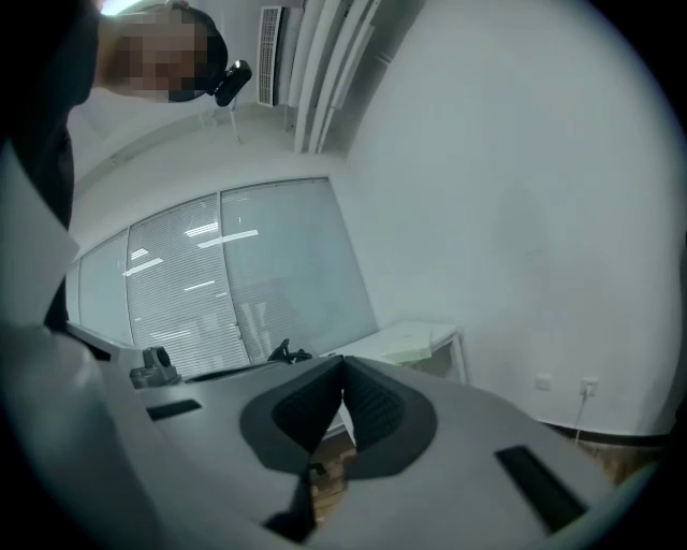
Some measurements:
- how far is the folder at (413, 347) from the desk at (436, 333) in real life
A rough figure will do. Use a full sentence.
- The distance of the desk at (436, 333) from the folder at (413, 347) is about 29 cm.
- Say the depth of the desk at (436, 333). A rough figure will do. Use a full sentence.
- The distance between the lens and the desk at (436, 333) is 89 cm.
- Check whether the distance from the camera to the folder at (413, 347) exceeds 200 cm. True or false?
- False
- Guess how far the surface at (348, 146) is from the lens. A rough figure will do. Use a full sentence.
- From the viewpoint of this photo, the surface at (348, 146) is 155 cm away.
